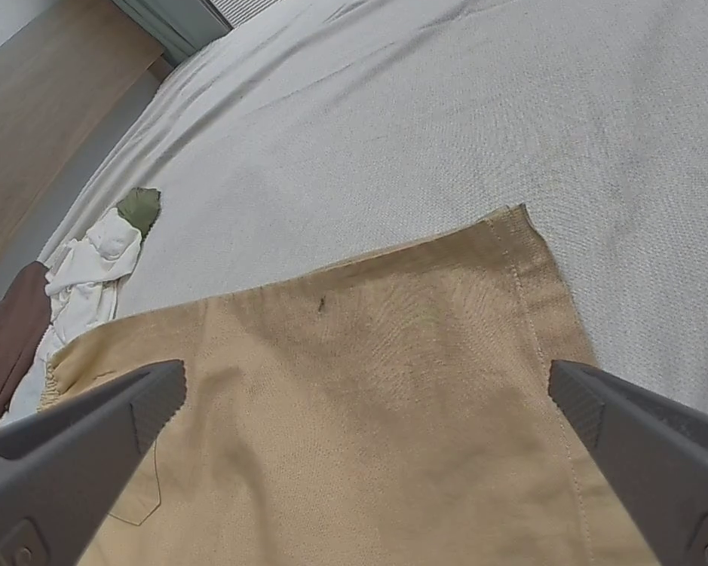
nearest to cam (the spot at pixel [323, 91]|the spot at pixel [638, 12])	the spot at pixel [638, 12]
lens-to-spot at pixel [333, 311] distance	236 mm
depth margin the spot at pixel [76, 101] over the spot at pixel [271, 92]	438 mm
distance from camera to the spot at pixel [71, 87]	928 mm
camera range to the spot at pixel [635, 405]	69 mm
3D distance between the spot at pixel [323, 91] and the spot at pixel [271, 92]	133 mm
the spot at pixel [76, 101] → the spot at pixel [333, 311] length	1209 mm
